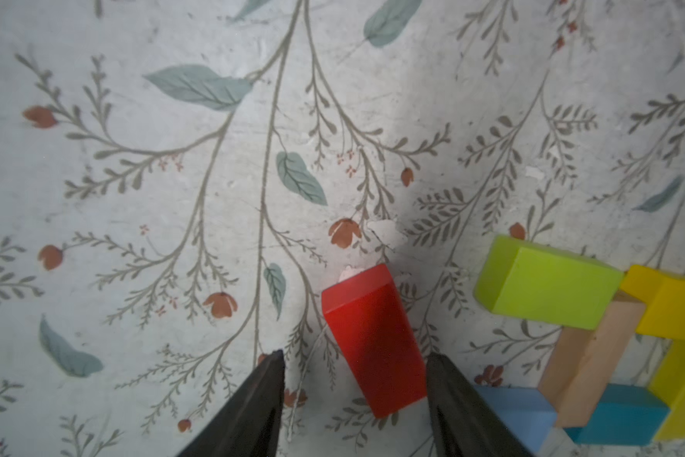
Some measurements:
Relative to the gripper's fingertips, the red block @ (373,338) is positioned 0.5 centimetres right, 0.2 centimetres up and 1.1 centimetres forward.
